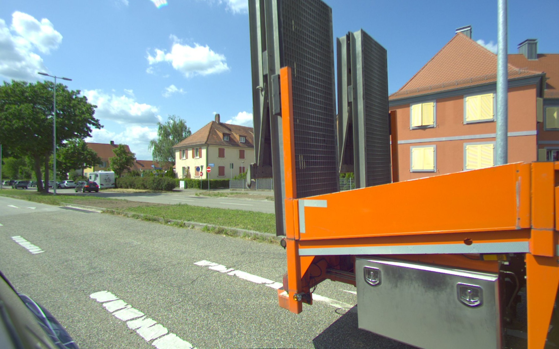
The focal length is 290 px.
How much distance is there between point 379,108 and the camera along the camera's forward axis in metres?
3.81

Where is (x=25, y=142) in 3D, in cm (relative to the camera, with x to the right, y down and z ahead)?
(-2141, -259, 2492)

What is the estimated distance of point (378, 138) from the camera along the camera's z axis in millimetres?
3753

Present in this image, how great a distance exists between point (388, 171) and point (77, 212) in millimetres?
14141

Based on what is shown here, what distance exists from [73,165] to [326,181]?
185 ft

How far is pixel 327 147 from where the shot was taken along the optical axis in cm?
4129

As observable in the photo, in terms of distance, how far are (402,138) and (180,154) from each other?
45647mm

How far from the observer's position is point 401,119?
13.7 ft

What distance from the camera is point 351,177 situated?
76.6 feet

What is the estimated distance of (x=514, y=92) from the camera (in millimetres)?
15522

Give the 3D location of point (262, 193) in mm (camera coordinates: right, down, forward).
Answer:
(-1270, 1893, 28635)

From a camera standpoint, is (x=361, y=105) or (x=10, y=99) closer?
(x=361, y=105)

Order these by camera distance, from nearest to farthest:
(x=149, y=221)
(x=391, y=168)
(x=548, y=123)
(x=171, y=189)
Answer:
(x=391, y=168) → (x=149, y=221) → (x=548, y=123) → (x=171, y=189)

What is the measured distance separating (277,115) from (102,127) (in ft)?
105

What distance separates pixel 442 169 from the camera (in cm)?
156

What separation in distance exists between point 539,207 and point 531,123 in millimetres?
18461

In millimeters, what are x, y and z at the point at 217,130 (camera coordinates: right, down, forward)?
(-9119, -6661, 46011)

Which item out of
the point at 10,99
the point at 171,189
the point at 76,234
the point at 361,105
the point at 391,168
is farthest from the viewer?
the point at 171,189

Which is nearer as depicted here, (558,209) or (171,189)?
(558,209)

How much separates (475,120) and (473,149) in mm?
1609

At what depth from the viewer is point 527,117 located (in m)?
15.1

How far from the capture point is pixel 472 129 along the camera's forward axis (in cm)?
1657

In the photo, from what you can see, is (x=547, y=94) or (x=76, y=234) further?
(x=547, y=94)
